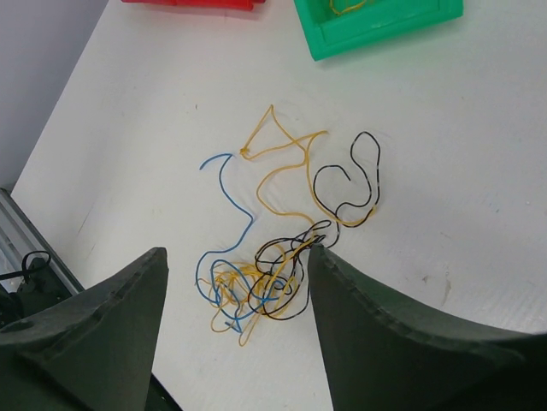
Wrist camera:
Input: my fingertips and the green plastic bin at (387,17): how far apart? Measure in cm.
Output: 25.5
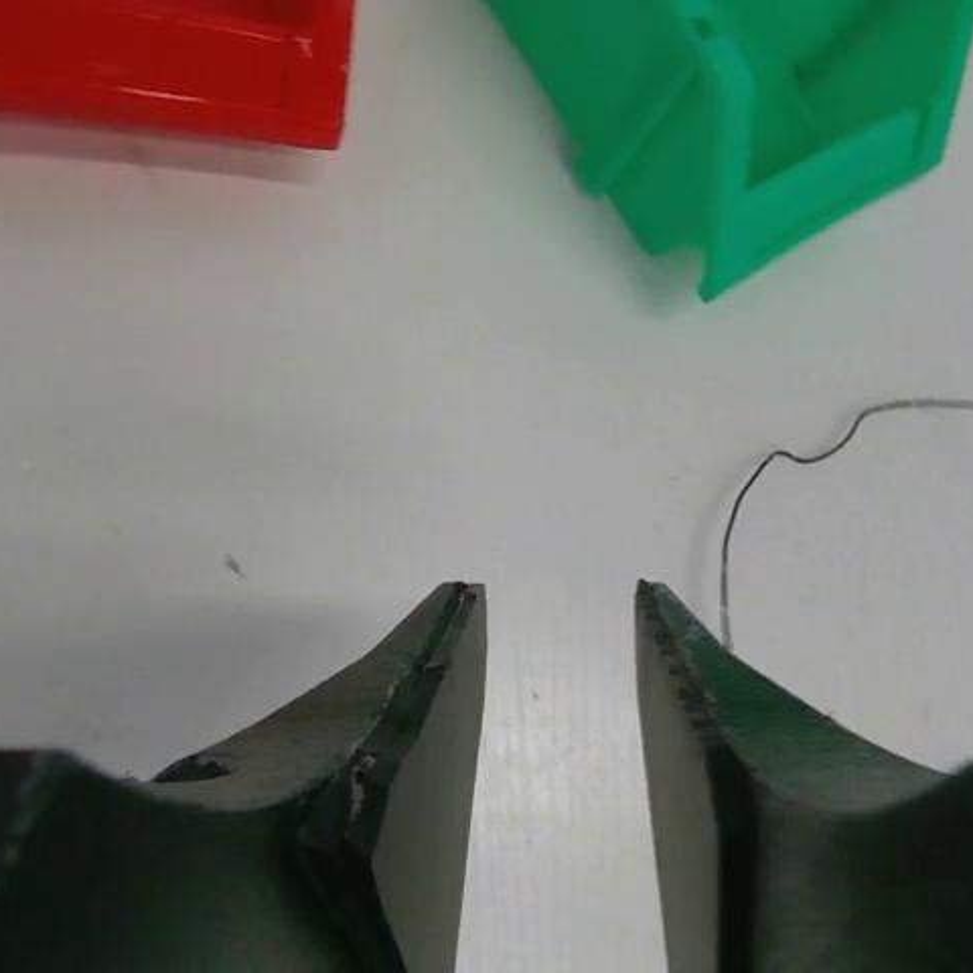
Input: my fingertips and the green plastic bin at (832,100): how far apart? Measure in cm.
Output: 25.9
